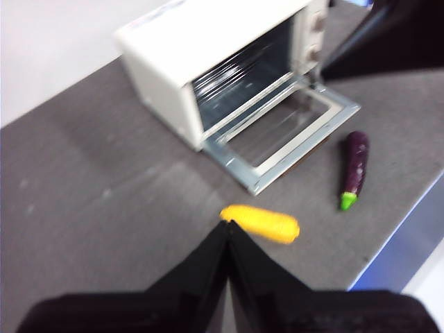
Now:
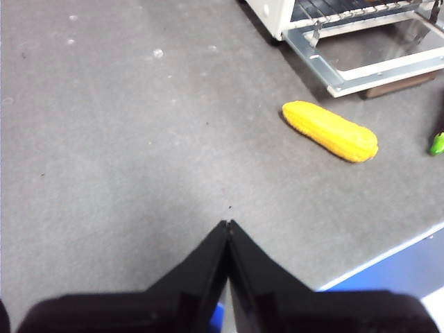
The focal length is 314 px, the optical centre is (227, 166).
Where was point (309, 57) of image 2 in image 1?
[227, 162]
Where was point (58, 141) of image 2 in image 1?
hidden
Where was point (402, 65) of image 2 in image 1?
[299, 144]
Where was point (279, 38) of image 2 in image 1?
[201, 147]
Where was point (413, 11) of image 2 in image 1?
[296, 81]
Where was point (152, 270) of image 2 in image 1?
out of view
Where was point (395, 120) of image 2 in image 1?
[308, 187]
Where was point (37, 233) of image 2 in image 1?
out of view
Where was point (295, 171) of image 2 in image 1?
hidden
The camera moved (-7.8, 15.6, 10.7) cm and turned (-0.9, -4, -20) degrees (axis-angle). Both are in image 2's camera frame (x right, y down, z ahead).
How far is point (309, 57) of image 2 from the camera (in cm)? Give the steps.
In image 1: (227, 162)
Lens distortion: small
Without the rotation = (227, 162) rotated by (0.9, 4, 20) degrees = (251, 161)
Parallax in y = 161 - 57 = 104 px
Pixels from centre = 161 - 166 = -5 px
Depth = (focal length * move down - pixels from centre * move ahead) / parallax = (314 * 15.6 - (-5) * 10.7) / 104 = (4898.4 - (-53.5)) / 104 = 4951.9 / 104 = 47.6 cm
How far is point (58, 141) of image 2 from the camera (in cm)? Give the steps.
In image 1: hidden, so can't triangulate
Depth by eye ≈ 41.6 cm
